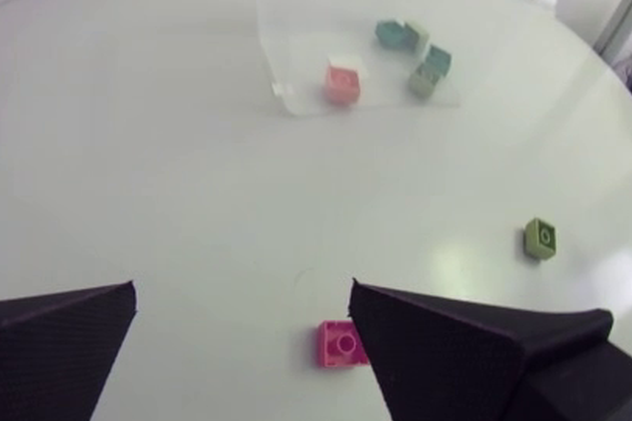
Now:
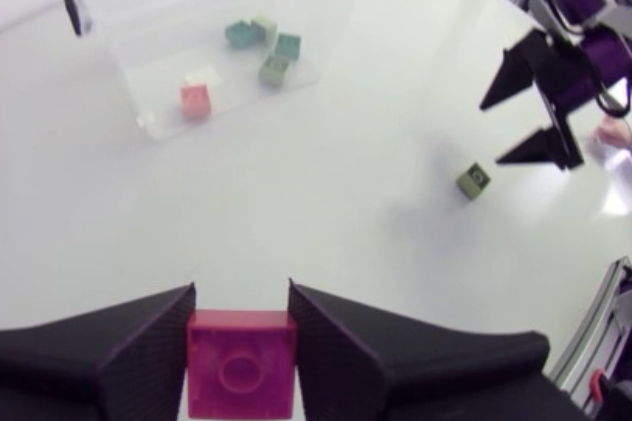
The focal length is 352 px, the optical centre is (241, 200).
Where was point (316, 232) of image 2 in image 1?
[435, 258]
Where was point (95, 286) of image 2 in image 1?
[183, 250]
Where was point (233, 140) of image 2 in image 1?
[369, 138]
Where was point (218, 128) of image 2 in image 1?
[354, 121]
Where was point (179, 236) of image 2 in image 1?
[294, 222]
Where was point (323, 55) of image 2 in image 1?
[472, 79]
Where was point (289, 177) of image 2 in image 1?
[419, 193]
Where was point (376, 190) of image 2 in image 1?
[496, 231]
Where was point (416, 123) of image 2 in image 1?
[538, 176]
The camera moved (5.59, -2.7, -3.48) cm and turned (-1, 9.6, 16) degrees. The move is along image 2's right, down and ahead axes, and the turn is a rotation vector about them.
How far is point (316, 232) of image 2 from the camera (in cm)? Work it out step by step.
Same point in image 1: (435, 258)
Lens distortion: too large to triangulate
Depth by eye: about 32.6 cm
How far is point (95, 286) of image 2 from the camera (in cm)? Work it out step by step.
Same point in image 1: (183, 250)
Lens distortion: too large to triangulate
Depth by eye: about 29.6 cm
